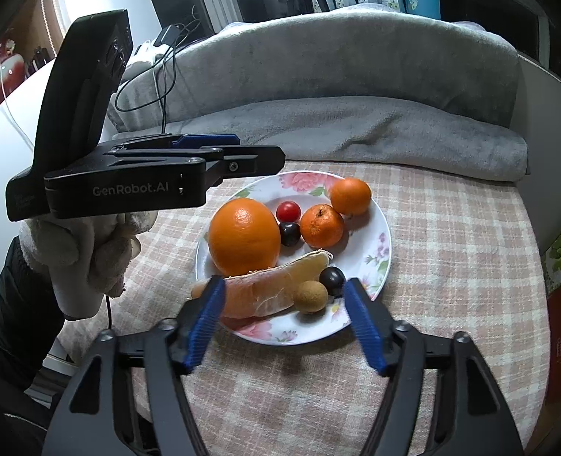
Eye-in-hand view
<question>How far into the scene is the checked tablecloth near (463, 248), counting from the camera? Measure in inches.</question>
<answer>~6.8 inches.</answer>
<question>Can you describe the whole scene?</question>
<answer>A floral plate of mixed round fruits and a long pale peeled piece sits on a beige checkered cloth, with a grey padded seat behind it. A gloved hand at the left holds a black gripper device, and two more dark gripper fingers with blue pads reach in from the bottom.</answer>
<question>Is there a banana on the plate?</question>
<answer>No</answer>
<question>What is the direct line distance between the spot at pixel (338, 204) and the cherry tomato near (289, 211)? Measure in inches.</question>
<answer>~2.1 inches.</answer>
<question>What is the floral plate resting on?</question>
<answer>A checkered tablecloth</answer>
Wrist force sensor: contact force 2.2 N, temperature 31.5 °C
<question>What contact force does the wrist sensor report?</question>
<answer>The wrist sensor reports a contact force of 2.2 N.</answer>
